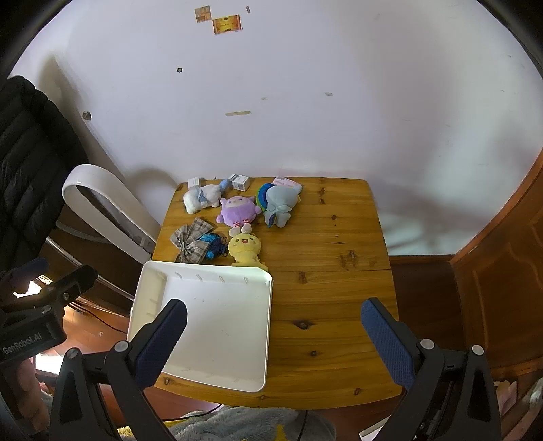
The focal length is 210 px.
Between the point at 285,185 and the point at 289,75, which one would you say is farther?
the point at 285,185

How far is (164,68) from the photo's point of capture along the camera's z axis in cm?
37.2

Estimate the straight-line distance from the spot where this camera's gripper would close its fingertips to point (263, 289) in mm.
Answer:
346

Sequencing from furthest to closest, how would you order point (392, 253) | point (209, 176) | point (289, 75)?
point (392, 253)
point (209, 176)
point (289, 75)

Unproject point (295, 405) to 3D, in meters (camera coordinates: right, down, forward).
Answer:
(0.049, 0.366, 0.330)

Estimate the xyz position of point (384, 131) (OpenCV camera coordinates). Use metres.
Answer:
(0.309, -0.277, 0.464)

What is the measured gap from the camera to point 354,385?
0.343 metres

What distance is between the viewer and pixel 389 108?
15.91 inches

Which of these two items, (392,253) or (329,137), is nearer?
(329,137)

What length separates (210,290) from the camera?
0.461m

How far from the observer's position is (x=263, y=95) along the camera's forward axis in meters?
0.451

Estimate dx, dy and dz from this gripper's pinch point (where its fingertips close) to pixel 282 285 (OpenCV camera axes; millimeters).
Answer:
(23, 87, 348)

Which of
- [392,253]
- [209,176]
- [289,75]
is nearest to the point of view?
[289,75]

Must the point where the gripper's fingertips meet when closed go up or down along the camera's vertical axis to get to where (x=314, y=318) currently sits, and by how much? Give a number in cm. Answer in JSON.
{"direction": "down", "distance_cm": 15.4}

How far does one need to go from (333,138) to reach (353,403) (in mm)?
672

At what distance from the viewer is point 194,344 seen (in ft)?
1.299

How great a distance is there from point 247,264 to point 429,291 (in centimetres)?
119.7

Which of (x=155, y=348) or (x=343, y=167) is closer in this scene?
(x=155, y=348)

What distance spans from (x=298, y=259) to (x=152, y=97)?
2.041 ft

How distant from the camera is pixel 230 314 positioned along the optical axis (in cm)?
43.3

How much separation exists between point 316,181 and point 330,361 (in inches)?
20.39

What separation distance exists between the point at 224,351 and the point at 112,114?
79.9cm

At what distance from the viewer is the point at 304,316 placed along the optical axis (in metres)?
0.436

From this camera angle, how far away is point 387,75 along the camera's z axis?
330 millimetres

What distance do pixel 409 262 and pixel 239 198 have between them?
1075 millimetres

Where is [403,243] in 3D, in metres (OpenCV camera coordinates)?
(0.650, 0.055, 0.892)

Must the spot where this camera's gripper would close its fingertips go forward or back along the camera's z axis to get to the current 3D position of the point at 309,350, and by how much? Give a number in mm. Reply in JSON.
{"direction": "forward", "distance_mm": 265}
